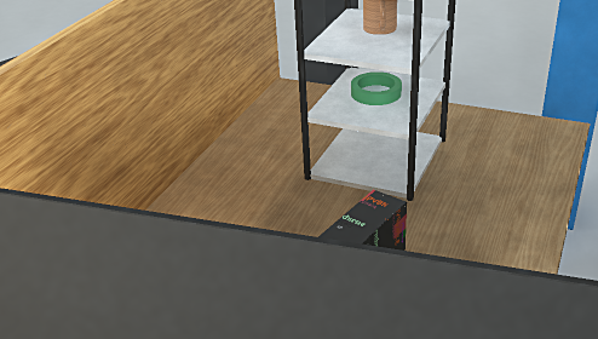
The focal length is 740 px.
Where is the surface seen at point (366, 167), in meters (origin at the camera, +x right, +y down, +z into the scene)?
(0.140, -0.004, 1.532)

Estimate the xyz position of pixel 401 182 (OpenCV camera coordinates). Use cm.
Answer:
(20.6, 2.6, 147.9)

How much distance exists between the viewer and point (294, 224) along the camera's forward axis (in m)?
1.397

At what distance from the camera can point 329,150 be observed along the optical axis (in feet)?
5.237

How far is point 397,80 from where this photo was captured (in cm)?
151.1

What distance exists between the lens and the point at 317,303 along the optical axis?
592 millimetres

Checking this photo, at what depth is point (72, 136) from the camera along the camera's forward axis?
4.017 feet

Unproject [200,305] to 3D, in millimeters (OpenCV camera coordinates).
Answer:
(-86, 119, 638)

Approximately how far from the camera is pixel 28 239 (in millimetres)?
661

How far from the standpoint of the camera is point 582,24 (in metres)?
2.033

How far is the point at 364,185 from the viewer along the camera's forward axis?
1477 millimetres

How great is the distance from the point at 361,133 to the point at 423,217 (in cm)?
32.3

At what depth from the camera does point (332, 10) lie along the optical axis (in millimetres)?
2443
